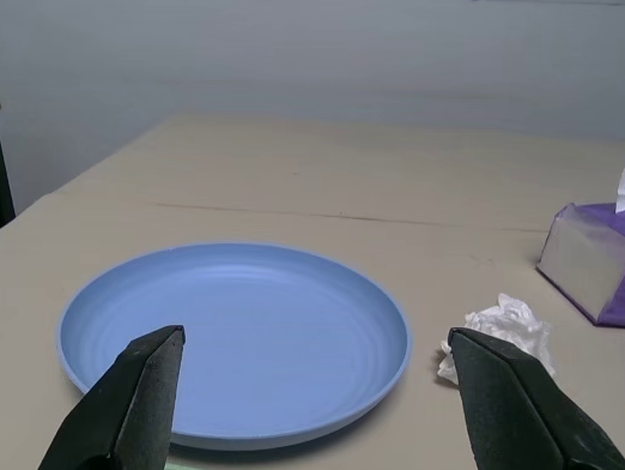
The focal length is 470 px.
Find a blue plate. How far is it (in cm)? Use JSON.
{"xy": [236, 342], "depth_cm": 27.5}
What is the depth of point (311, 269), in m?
0.33
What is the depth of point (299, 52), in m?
1.04
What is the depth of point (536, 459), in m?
0.08
